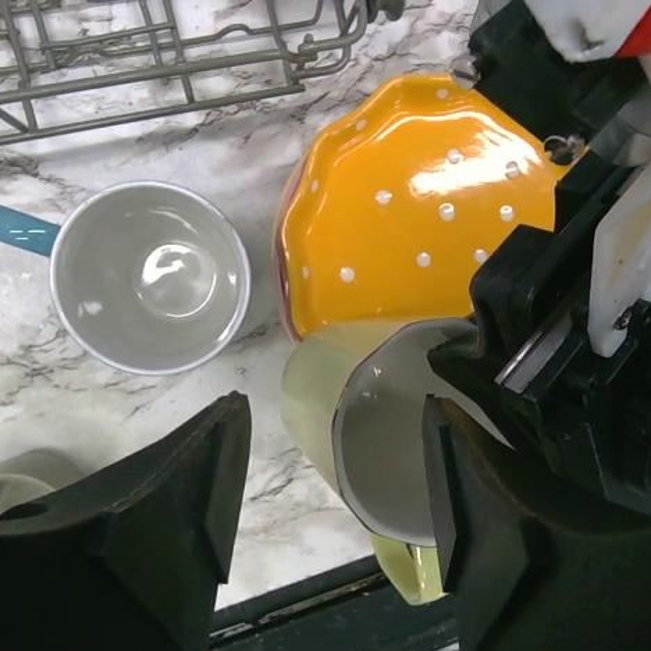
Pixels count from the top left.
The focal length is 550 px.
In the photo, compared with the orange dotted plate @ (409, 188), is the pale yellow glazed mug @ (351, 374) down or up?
down
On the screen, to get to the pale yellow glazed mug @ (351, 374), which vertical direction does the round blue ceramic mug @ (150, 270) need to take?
down
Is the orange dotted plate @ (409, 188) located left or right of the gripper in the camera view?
right
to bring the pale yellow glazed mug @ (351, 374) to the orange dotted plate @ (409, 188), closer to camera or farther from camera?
farther
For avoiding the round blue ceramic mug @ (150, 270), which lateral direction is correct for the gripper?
right
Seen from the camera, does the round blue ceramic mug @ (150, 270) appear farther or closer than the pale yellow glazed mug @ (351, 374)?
farther
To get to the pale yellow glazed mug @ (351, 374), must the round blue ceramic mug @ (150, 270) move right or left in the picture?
right
